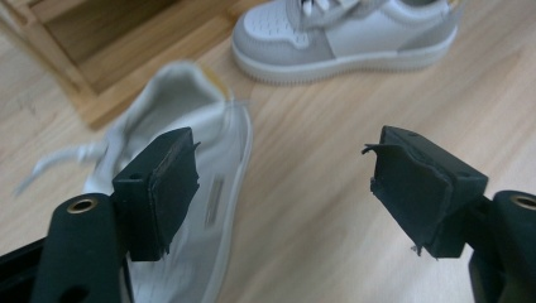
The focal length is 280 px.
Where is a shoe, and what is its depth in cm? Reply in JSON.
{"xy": [306, 41], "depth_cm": 18.8}
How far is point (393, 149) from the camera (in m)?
0.093
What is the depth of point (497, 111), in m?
0.188
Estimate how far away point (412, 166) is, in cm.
8.4
